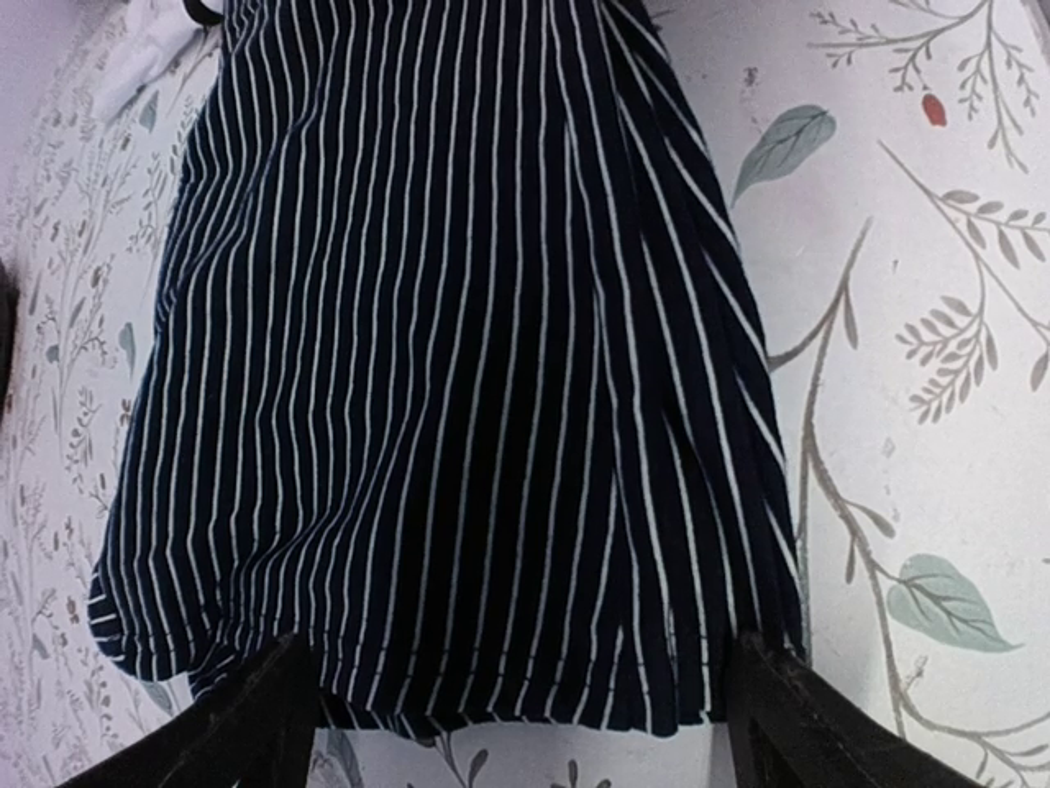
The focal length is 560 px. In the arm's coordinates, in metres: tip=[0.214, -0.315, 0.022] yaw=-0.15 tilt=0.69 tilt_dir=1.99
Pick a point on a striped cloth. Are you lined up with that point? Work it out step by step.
Striped cloth: pixel (453, 434)
Going straight down, the gripper lands at: (556, 641)
Error right in the picture ~ -0.024 m
Error up in the picture ~ 0.045 m
Picture right, in the arm's axes = (cos(yaw), sin(yaw)) = (cos(-0.15), sin(-0.15)) = (0.989, -0.149)
Picture up, in the arm's axes = (-sin(yaw), cos(yaw)) = (0.149, 0.989)
Move = error right * picture right + error up * picture up = -0.024 * (0.989, -0.149) + 0.045 * (0.149, 0.989) = (-0.017, 0.048) m
Target = tip + move = (0.214, -0.315) + (-0.017, 0.048) = (0.197, -0.267) m
Length of the move = sqrt((-0.017)**2 + 0.048**2) = 0.051 m
Lined up (within 0.02 m)? 0.051 >= 0.02, so no
